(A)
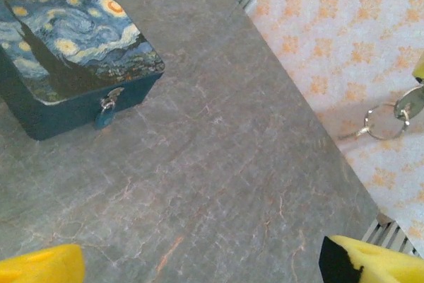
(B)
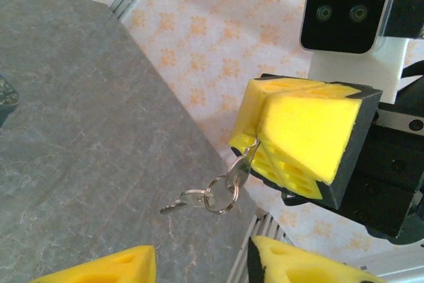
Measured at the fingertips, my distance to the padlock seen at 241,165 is three centimetres.
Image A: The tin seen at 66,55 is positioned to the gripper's left.
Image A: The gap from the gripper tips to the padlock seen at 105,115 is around twenty-eight centimetres.
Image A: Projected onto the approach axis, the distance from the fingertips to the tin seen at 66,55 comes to twenty-three centimetres.
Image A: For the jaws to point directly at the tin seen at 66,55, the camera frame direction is up.
